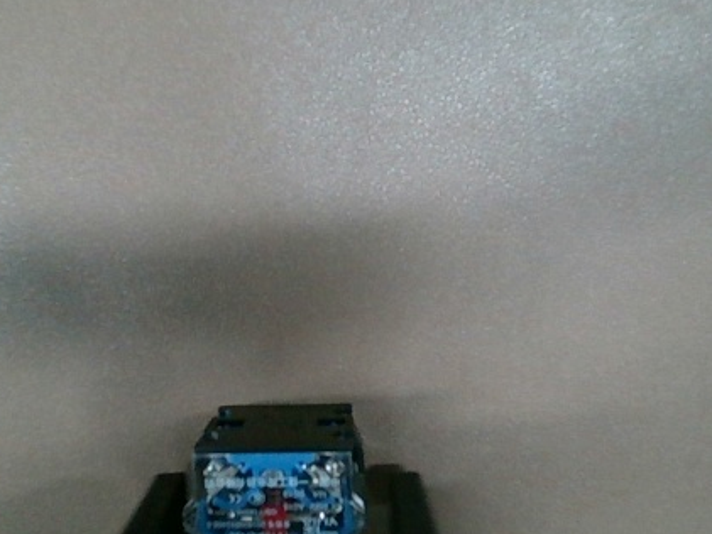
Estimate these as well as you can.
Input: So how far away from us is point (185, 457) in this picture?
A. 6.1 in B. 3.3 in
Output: A
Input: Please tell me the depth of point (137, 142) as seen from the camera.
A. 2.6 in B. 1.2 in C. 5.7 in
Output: C
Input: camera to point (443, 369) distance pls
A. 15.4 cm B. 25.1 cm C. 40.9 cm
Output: A
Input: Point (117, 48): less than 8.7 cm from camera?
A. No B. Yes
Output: A
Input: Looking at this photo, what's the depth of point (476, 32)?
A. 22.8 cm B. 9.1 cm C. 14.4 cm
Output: C
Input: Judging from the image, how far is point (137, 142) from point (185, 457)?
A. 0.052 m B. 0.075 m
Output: B
